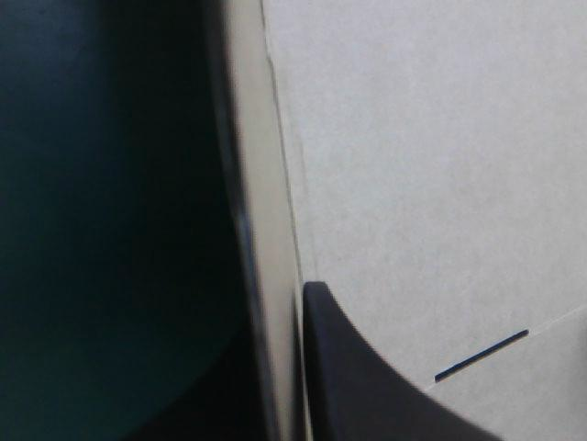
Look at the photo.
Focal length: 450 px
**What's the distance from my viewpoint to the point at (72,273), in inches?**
5.1in

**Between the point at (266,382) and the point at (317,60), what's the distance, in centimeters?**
11.1cm

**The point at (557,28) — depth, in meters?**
0.203m

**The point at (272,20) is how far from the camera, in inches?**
5.7in

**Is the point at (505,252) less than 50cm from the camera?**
yep

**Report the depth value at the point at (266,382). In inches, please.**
2.9in

